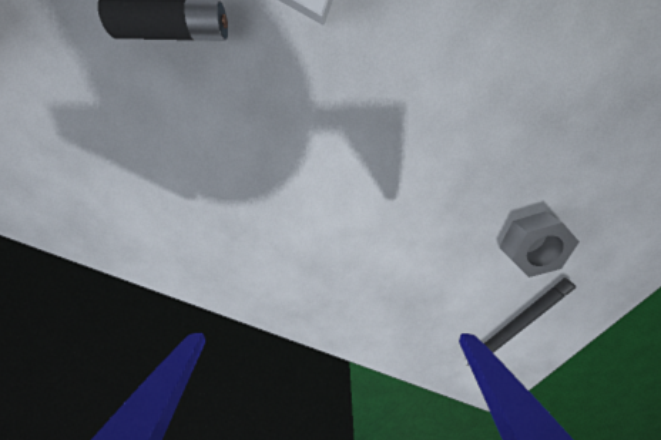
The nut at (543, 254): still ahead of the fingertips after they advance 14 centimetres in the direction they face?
no
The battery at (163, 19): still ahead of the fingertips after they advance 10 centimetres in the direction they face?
no
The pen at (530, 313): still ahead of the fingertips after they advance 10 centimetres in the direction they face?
no
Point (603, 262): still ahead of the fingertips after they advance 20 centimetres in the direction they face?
no
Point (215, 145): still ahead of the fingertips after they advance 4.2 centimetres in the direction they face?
yes
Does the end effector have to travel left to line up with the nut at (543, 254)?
no
